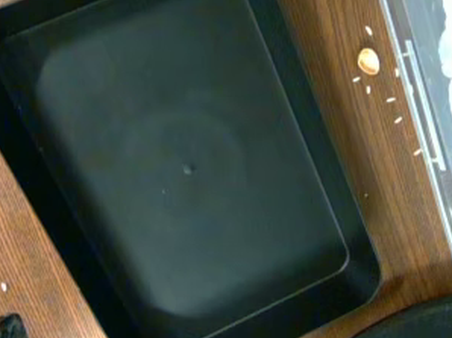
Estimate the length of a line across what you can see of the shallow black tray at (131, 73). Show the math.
True size ≈ 19.8 cm
Edge pixels: (42, 220), (317, 111)
Size in pixels = √((317 − 42)² + (220 − 111)²) = 296 px
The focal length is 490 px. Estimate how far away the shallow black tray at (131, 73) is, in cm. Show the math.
Distance = focal length × true size / size in pixels = 490 × 19.8 / 296 = 32.8 cm
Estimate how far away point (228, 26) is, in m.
0.336
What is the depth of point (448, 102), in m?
0.354
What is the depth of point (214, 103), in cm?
34.3
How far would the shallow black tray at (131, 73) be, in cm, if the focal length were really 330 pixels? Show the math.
Distance = focal length × true size / size in pixels = 330 × 19.8 / 296 = 22.1 cm
